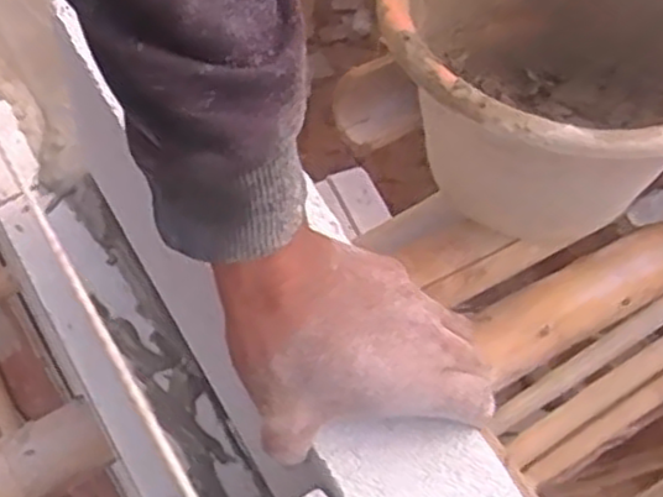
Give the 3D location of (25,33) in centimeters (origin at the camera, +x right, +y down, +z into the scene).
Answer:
(-26.4, -18.6, 70.1)

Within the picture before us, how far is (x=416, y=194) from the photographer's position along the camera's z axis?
0.712 meters

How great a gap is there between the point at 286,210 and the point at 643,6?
1.390ft

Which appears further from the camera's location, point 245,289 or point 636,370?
point 636,370

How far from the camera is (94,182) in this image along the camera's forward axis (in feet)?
2.139

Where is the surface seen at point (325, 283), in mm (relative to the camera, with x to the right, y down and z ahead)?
(-3, 15, 363)

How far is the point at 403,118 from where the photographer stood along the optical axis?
69.4 centimetres

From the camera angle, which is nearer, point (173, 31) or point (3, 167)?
point (173, 31)

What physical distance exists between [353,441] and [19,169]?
1.293ft

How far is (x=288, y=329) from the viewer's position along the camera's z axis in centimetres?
35.7

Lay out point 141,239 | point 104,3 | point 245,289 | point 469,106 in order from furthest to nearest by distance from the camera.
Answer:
point 141,239 > point 469,106 > point 245,289 > point 104,3

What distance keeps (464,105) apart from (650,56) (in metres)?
0.201

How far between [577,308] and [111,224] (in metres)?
0.357

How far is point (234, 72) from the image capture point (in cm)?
29.6

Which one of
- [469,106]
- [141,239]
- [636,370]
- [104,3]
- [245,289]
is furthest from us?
[636,370]

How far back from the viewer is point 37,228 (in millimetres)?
640

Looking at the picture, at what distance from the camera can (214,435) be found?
0.595 meters

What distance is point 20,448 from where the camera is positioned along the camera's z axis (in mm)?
708

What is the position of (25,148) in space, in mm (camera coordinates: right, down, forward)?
(-248, -80, 661)

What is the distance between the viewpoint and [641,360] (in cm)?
240.4

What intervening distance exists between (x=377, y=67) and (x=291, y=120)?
39.6cm

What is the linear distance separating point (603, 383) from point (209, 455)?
202.2 centimetres

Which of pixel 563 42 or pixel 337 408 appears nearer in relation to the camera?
pixel 337 408
